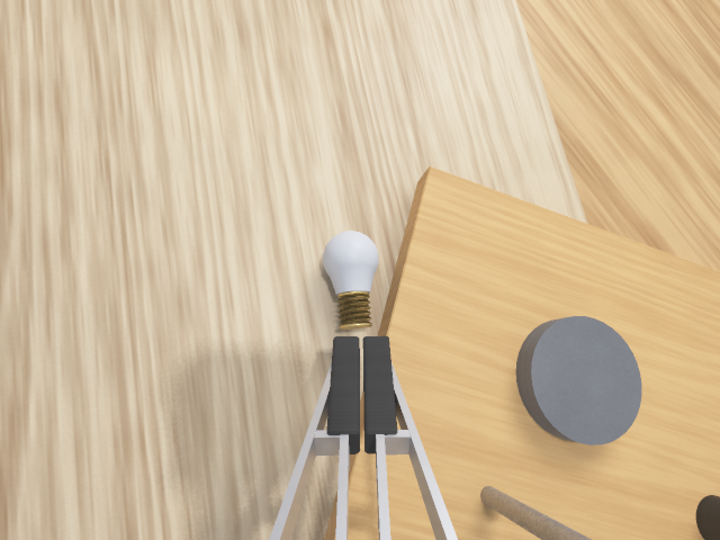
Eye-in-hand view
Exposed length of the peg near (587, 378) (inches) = 0.4
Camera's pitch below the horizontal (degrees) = 72
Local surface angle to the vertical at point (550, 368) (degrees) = 90
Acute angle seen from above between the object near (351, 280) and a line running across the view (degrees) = 86
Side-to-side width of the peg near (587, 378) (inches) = 1.7
